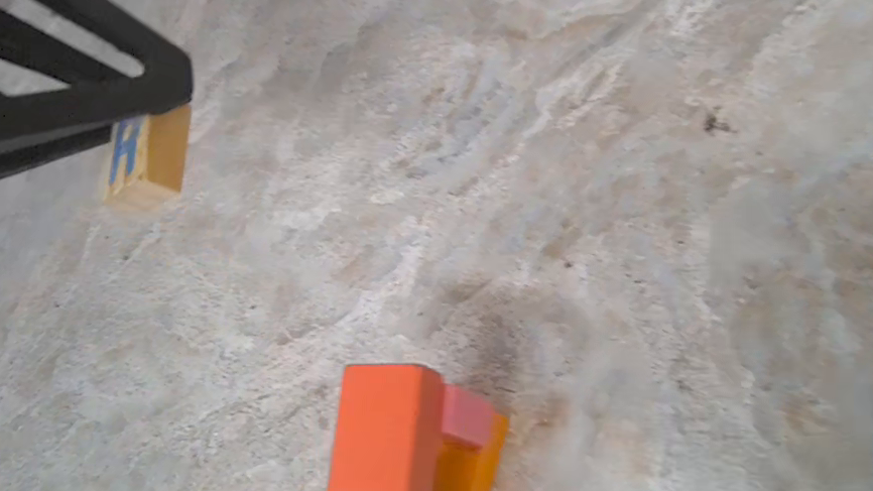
<question>Someone named the side of the tan cube located at <149, 153> that the tower located at <380, 478> is on and got it right. Which side did they name, left or right?
a) right
b) left</question>
<answer>a)</answer>
<question>In this photo, which edge of the tower located at <380, 478> faces toward the tan cube located at <149, 153>: left or right?
a) right
b) left</question>
<answer>b)</answer>
<question>Rejecting the object shown higher in the frame, which of the tan cube located at <149, 153> or the tower located at <380, 478> would be chosen?
a) the tower
b) the tan cube</question>
<answer>a)</answer>
<question>If you could just squeeze the tan cube located at <149, 153> through an opening, would the tower located at <380, 478> make it through that same opening?
a) no
b) yes</question>
<answer>a)</answer>
